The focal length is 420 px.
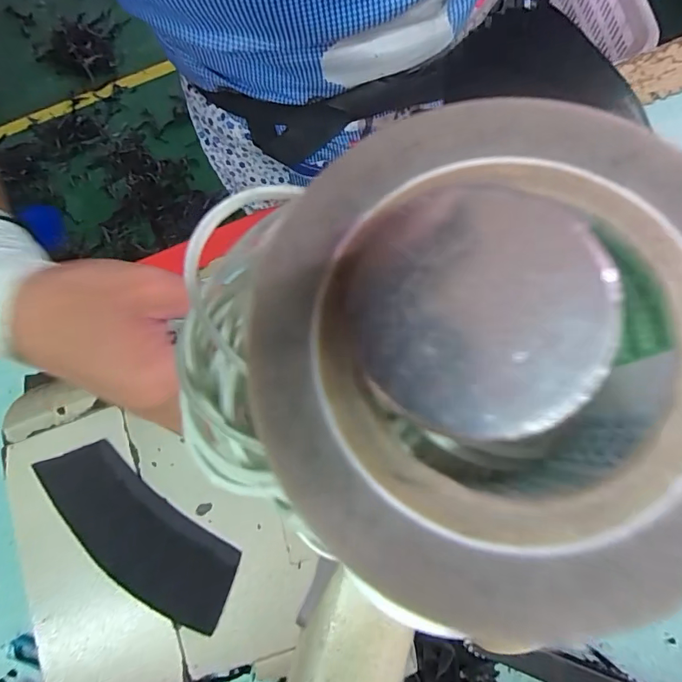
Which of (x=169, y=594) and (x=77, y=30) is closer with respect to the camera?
(x=169, y=594)

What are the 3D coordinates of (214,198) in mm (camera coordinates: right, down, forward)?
(-407, -456, 1350)

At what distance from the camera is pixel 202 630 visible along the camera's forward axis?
25.5 centimetres

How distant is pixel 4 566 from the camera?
0.430 m

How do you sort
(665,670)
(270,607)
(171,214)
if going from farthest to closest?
(171,214), (665,670), (270,607)

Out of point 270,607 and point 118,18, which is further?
point 118,18

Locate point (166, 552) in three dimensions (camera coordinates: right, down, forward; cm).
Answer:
(-11.0, 13.3, 26.5)

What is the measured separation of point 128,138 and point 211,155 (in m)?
1.311

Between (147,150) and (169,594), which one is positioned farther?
(147,150)

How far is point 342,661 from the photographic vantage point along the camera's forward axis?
0.138 meters

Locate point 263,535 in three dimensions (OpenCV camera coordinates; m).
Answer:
(-0.048, 0.120, 0.261)

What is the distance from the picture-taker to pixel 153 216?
1351 mm

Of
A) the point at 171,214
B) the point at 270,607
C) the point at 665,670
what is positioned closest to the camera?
the point at 270,607

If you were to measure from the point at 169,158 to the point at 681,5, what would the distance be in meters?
1.773

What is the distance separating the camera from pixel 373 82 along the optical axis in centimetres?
28.0

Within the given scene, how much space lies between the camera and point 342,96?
11.27 inches

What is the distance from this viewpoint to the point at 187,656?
254 millimetres

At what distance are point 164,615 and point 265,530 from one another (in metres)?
0.080

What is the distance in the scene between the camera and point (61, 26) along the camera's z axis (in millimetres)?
1601

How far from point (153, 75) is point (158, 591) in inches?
68.17

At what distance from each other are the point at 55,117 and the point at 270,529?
178.7 centimetres

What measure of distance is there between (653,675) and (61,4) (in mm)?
2409

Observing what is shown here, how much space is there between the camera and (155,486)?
0.272m
